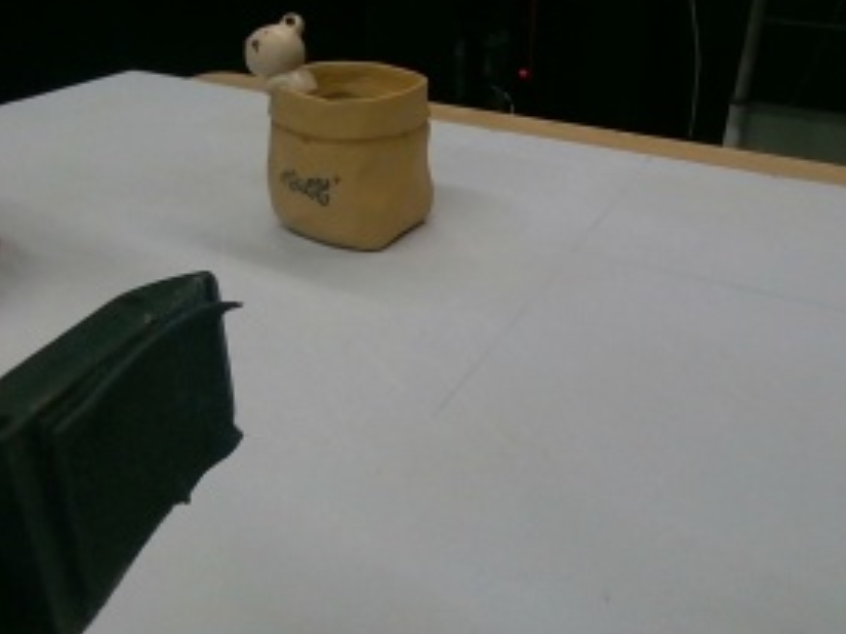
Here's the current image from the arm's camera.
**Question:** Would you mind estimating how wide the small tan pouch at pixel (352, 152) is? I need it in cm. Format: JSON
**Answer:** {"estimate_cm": 7.7}

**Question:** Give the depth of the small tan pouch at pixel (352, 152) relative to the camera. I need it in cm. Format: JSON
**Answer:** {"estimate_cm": 30.7}

